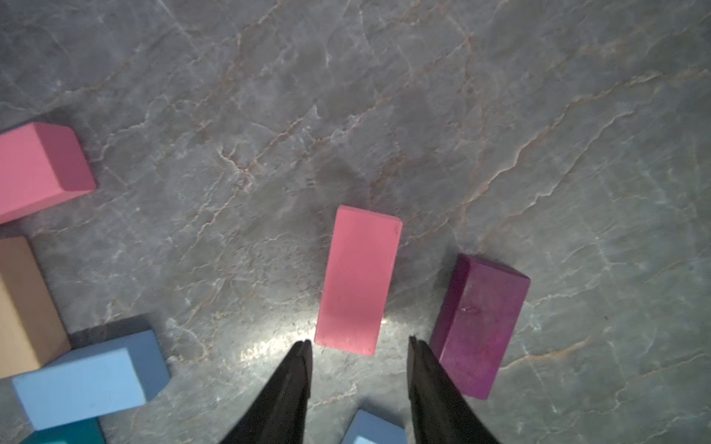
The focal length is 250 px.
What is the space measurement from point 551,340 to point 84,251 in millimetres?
243

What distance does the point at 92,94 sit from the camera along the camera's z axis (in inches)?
4.55

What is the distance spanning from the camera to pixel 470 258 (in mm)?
115

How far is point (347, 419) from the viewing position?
13.7 cm

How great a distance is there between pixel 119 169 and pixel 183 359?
96mm

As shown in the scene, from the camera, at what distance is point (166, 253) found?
0.411 ft

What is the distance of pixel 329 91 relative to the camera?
0.115 m

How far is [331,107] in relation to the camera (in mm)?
116

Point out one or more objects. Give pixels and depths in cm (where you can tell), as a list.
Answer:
- dark purple block (481, 326): 11.4 cm
- loose pink block (358, 281)
- tabletop (384, 96): 11.5 cm

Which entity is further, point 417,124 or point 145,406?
point 145,406

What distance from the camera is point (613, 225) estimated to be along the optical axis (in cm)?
12.2

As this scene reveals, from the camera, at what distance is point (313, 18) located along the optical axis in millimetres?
111

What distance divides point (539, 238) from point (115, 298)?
8.56 inches

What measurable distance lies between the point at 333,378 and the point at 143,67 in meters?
0.169

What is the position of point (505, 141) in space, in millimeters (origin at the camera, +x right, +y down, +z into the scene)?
(70, -33, 117)

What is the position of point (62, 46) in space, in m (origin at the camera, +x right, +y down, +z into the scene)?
(-0.134, -0.072, 0.113)
